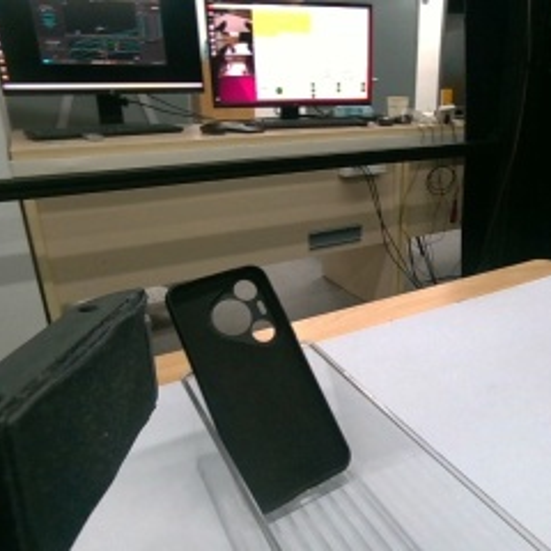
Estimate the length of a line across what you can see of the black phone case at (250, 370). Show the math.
True size ≈ 16.4 cm
Endpoints: (206, 278), (307, 490)
Size in pixels = √((307 − 206)² + (490 − 278)²) = 235 px
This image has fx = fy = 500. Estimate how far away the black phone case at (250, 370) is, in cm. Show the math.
Distance = focal length × true size ÷ size in pixels = 500 × 16.4 ÷ 235 = 34.9 cm
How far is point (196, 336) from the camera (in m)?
0.35
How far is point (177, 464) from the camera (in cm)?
35.9
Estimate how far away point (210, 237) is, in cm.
154.8
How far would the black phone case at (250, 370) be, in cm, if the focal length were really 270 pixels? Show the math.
Distance = focal length × true size ÷ size in pixels = 270 × 16.4 ÷ 235 = 18.8 cm
